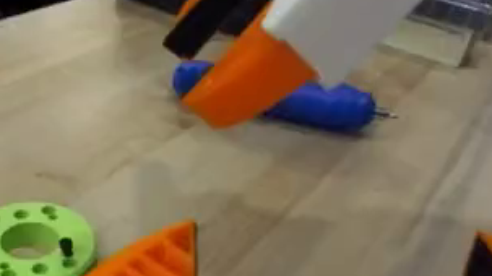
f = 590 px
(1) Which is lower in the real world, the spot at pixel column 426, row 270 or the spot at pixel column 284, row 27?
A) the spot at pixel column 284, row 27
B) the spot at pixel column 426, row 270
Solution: B
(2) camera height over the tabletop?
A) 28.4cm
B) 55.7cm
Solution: A
